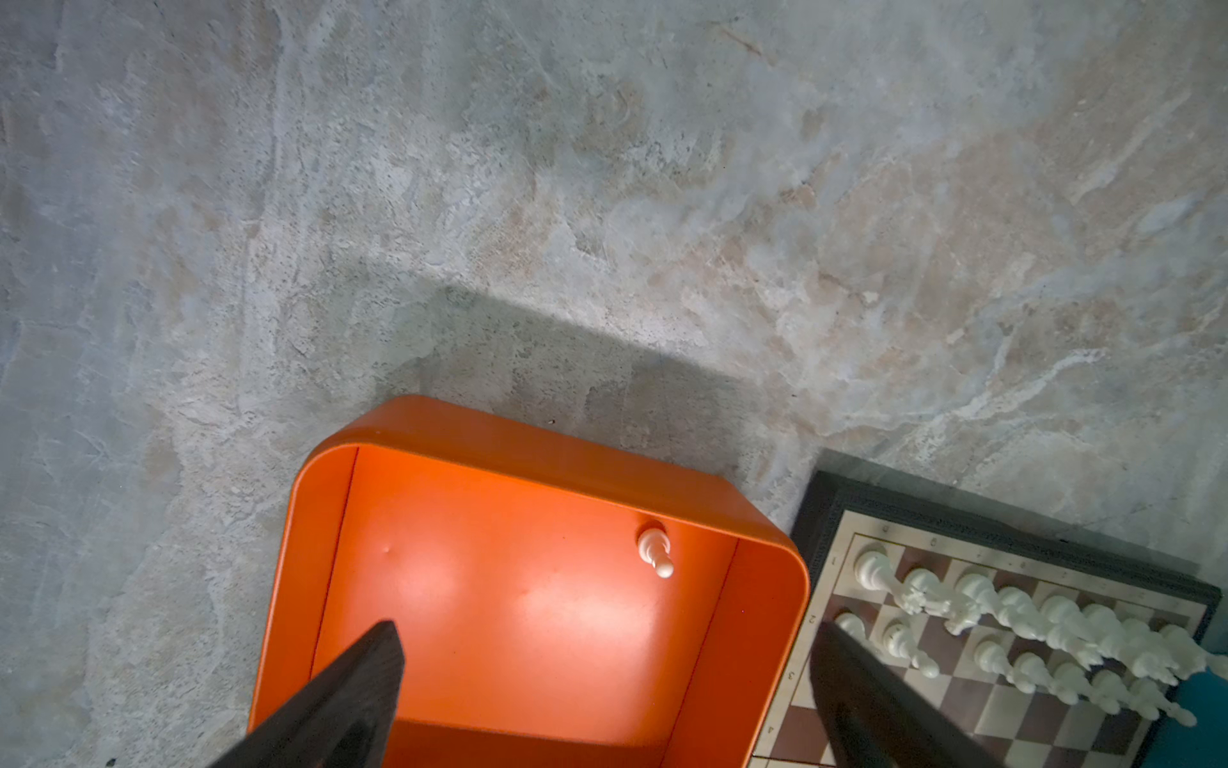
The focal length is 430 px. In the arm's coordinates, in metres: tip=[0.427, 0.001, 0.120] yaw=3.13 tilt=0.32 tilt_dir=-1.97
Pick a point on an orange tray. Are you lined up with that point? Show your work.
Orange tray: at (467, 523)
Spot straight below the gripper: (571, 470)
Gap right in the image ≈ -0.047 m
Gap up in the image ≈ -0.022 m
Image right, in the arm's axes = (cos(yaw), sin(yaw)) = (cos(3.13), sin(3.13)) = (-1.000, 0.012)
Image up, in the arm's axes = (-sin(yaw), cos(yaw)) = (-0.012, -1.000)
Move = gap right × image right + gap up × image up = -0.047 × (-1.000, 0.012) + (-0.022) × (-0.012, -1.000) = (0.047, 0.021) m
Goal = tip + move = (0.427, 0.001) + (0.047, 0.021) = (0.474, 0.022) m
Distance to move = √(0.047² + 0.021²) = 0.051 m
Lined up (within 0.02 m)? 0.051 ≥ 0.02, so no
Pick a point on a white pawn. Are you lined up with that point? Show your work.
White pawn: at (897, 635)
Spot straight below the gripper: (571, 470)
Gap right in the image ≈ 0.169 m
Gap up in the image ≈ -0.087 m
Image right, in the arm's axes = (cos(yaw), sin(yaw)) = (cos(3.13), sin(3.13)) = (-1.000, 0.012)
Image up, in the arm's axes = (-sin(yaw), cos(yaw)) = (-0.012, -1.000)
Move = gap right × image right + gap up × image up = 0.169 × (-1.000, 0.012) + (-0.087) × (-0.012, -1.000) = (-0.168, 0.089) m
Goal = tip + move = (0.427, 0.001) + (-0.168, 0.089) = (0.259, 0.090) m
Distance to move = √((-0.168)² + 0.089²) = 0.190 m
Lined up (within 0.02 m)? 0.190 ≥ 0.02, so no
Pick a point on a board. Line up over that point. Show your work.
Board: at (1033, 731)
Spot straight below the gripper: (571, 470)
Gap right in the image ≈ 0.277 m
Gap up in the image ≈ -0.164 m
Image right, in the arm's axes = (cos(yaw), sin(yaw)) = (cos(3.13), sin(3.13)) = (-1.000, 0.012)
Image up, in the arm's axes = (-sin(yaw), cos(yaw)) = (-0.012, -1.000)
Move = gap right × image right + gap up × image up = 0.277 × (-1.000, 0.012) + (-0.164) × (-0.012, -1.000) = (-0.275, 0.167) m
Goal = tip + move = (0.427, 0.001) + (-0.275, 0.167) = (0.152, 0.168) m
Distance to move = √((-0.275)² + 0.167²) = 0.322 m
Lined up before the move (within 0.02 m)? 0.322 ≥ 0.02, so no
